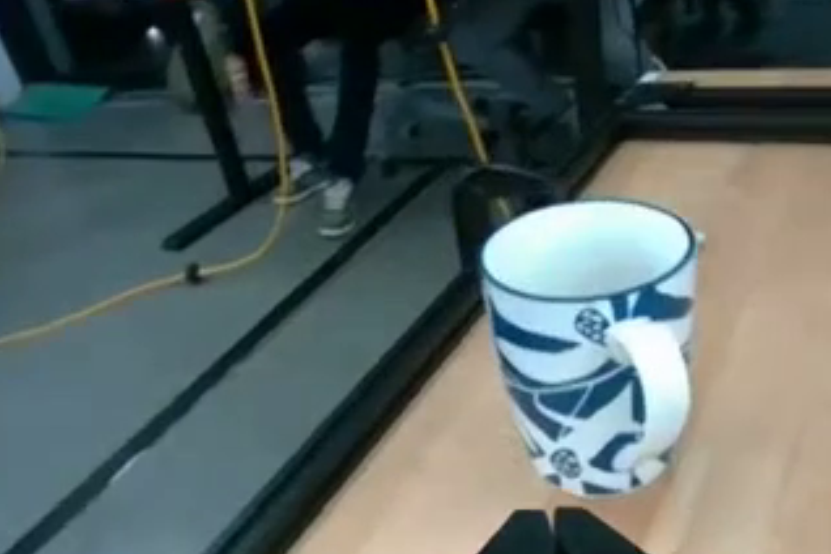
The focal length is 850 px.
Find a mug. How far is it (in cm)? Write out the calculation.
Position in the image: (591, 346)
Endpoints: (492, 341), (690, 354)
Span in the image = √((690 − 492)² + (354 − 341)²) = 198 px
Physical span ≈ 7.8 cm
Depth = focal length × physical span ÷ span in the image = 850 × 7.8 ÷ 198 = 33.5 cm
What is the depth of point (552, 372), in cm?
32.7
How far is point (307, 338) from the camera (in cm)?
227.7
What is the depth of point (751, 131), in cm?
66.7
